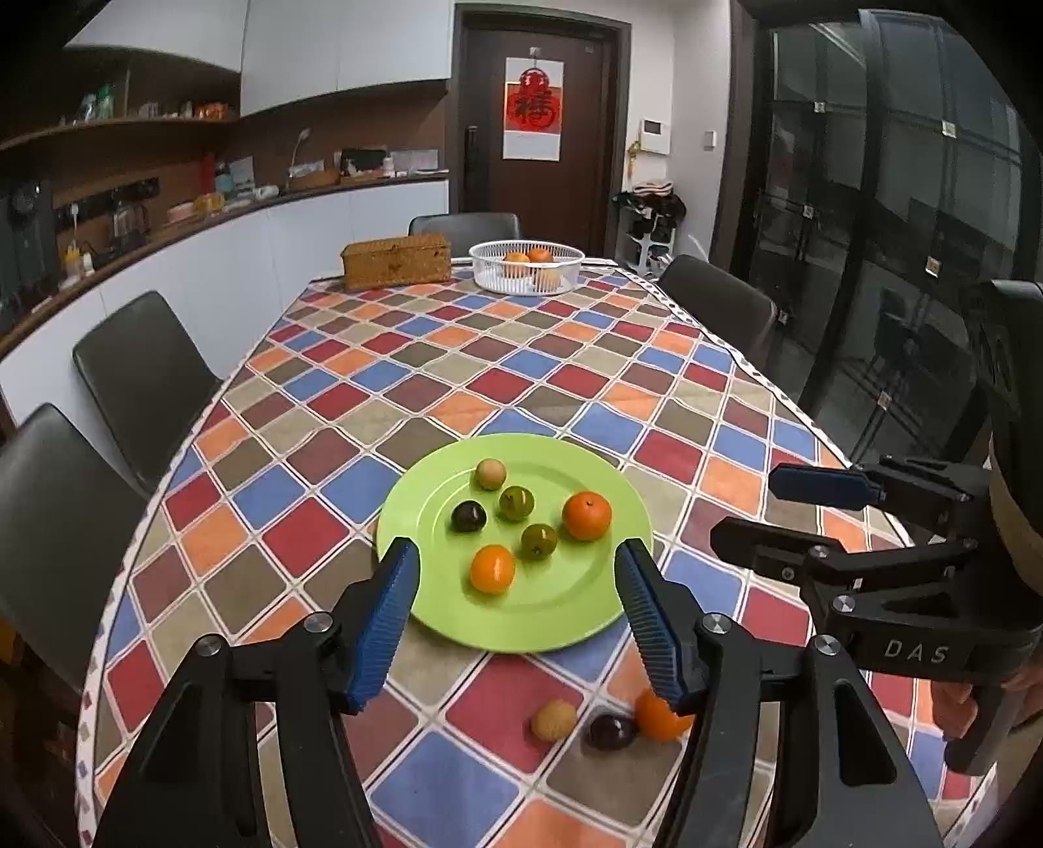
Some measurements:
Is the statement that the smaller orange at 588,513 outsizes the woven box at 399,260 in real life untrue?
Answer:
yes
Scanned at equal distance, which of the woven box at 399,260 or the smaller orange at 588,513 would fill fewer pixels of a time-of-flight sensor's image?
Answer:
the smaller orange
